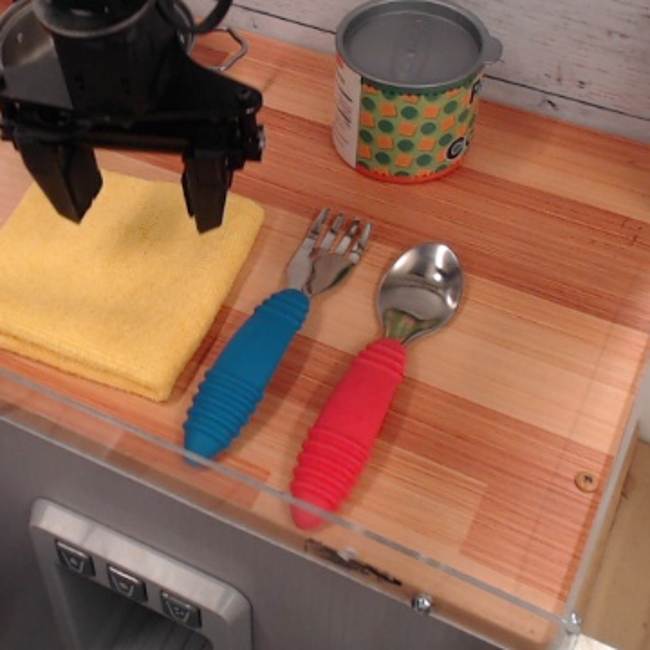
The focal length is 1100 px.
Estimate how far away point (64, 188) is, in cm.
42.3
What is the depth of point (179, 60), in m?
0.398
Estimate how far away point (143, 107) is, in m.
0.380
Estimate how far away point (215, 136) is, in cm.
39.2
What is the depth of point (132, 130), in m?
0.403
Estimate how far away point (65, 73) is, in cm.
37.3
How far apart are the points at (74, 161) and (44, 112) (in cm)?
3.2
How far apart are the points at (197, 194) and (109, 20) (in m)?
0.086
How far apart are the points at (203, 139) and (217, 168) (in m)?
0.012
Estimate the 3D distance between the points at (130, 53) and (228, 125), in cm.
5.2
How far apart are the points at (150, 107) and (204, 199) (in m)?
0.045
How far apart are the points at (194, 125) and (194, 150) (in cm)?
1.2
